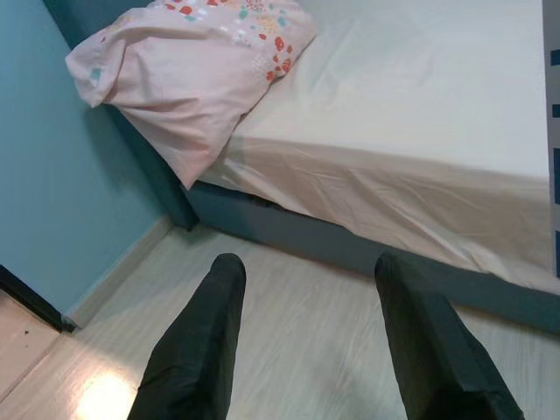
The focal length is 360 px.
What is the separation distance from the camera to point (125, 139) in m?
0.97

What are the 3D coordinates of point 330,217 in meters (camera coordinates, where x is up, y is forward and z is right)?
(-0.019, 0.787, 0.104)

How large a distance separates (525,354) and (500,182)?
0.42 m

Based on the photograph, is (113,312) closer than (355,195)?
No

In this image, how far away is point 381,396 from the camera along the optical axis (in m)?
0.75

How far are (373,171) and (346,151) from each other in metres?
0.06

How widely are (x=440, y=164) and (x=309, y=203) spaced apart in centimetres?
28.6

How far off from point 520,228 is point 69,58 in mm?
891

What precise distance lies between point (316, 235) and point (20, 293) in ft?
2.38

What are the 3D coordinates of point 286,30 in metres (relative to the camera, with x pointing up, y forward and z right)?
(0.453, 0.912, 0.011)

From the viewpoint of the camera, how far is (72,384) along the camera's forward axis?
89.8 centimetres

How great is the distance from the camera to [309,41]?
1010mm

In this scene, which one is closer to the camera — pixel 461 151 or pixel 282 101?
pixel 461 151

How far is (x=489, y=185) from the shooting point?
22.75 inches

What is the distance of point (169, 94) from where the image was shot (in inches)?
28.45

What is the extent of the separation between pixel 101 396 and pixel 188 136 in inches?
25.87

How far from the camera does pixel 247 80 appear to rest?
0.80 metres

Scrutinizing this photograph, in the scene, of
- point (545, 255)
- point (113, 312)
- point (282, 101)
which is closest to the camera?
point (545, 255)

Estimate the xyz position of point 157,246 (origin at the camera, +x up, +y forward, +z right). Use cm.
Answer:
(-12.3, 118.4, -41.2)

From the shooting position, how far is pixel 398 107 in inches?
28.52

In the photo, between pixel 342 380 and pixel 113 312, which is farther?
pixel 113 312

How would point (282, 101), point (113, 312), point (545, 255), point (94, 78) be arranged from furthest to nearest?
point (113, 312) > point (282, 101) > point (94, 78) > point (545, 255)

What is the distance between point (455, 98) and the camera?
704 mm
